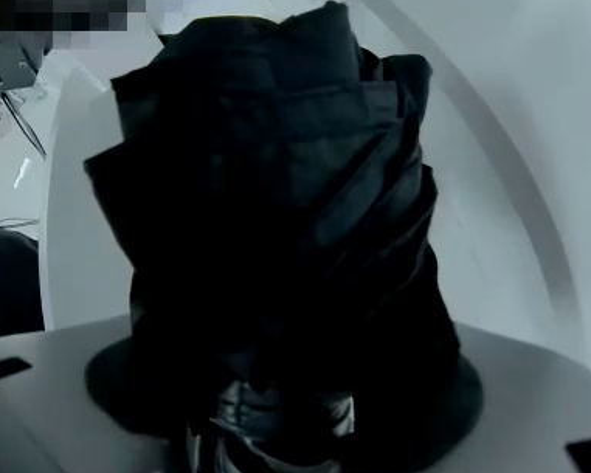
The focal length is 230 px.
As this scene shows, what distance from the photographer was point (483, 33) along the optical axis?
0.07 metres

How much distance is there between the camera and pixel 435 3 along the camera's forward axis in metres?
0.08

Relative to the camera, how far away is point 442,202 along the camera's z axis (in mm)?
189

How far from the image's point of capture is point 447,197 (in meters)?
0.18

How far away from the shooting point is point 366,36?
0.17 metres

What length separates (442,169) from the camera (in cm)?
17.0

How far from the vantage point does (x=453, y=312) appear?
0.587 feet

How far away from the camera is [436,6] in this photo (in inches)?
3.14
